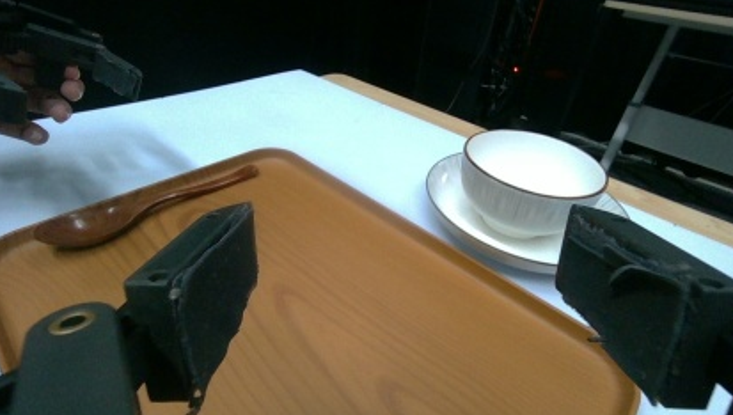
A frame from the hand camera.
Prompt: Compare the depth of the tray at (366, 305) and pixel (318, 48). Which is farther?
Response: pixel (318, 48)

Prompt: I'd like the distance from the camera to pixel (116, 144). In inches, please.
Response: 16.6

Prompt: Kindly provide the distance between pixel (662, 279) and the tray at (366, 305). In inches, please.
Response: 8.6

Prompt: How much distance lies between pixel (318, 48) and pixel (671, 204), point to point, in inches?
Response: 40.6

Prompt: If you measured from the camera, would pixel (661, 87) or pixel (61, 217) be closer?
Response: pixel (61, 217)

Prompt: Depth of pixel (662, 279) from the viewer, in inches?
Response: 2.4

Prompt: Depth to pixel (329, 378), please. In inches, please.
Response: 8.7

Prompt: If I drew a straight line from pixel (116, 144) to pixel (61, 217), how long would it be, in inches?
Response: 5.8

